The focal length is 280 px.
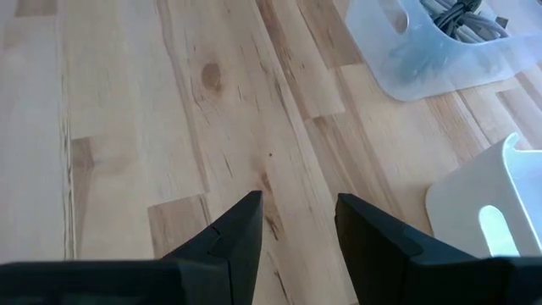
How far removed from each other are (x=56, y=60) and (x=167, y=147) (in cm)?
11.8

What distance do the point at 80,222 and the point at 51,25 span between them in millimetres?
173

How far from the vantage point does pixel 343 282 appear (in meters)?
0.186

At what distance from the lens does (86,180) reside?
0.185 metres

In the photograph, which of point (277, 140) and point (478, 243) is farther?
point (277, 140)

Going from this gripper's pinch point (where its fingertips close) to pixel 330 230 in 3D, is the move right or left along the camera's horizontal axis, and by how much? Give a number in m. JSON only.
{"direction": "right", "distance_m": 0.029}

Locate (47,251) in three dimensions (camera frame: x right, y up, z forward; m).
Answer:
(-0.138, -0.059, 0.165)

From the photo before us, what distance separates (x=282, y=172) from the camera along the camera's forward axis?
8.33 inches

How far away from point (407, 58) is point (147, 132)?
21.6 cm

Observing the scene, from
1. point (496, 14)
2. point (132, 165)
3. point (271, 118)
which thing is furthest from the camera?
point (496, 14)

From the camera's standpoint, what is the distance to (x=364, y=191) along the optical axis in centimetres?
21.1

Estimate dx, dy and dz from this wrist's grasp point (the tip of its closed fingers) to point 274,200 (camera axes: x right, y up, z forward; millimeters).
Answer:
(-11, -16, 93)

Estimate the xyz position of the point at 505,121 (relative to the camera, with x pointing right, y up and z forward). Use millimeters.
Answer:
(227, 32, 270)

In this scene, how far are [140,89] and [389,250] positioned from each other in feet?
0.718

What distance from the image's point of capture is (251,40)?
0.841 feet

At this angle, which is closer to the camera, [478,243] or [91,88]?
[478,243]

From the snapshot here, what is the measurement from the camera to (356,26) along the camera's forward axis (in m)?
0.271

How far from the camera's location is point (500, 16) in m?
0.284

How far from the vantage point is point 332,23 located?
284mm

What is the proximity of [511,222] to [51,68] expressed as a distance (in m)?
0.326

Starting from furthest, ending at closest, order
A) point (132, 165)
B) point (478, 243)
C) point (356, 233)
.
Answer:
point (132, 165) → point (478, 243) → point (356, 233)

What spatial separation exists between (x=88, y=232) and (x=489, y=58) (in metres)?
0.324

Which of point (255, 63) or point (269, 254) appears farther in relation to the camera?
point (255, 63)

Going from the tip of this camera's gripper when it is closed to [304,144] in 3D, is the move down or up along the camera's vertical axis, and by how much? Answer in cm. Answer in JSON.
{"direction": "up", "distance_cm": 2.6}

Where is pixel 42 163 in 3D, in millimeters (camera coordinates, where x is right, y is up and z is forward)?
(-158, -7, 185)

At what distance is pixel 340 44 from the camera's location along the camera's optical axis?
272 mm

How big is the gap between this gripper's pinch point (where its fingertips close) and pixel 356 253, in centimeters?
3.1
